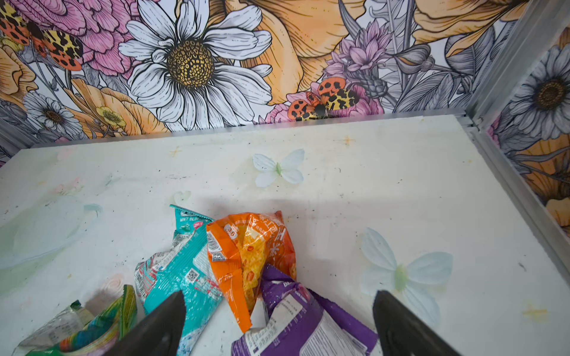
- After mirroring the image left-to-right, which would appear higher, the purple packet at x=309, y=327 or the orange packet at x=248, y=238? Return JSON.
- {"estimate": "the orange packet"}
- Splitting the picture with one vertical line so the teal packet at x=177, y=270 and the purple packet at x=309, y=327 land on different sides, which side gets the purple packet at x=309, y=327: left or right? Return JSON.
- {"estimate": "right"}
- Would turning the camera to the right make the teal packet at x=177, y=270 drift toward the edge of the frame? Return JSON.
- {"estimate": "yes"}
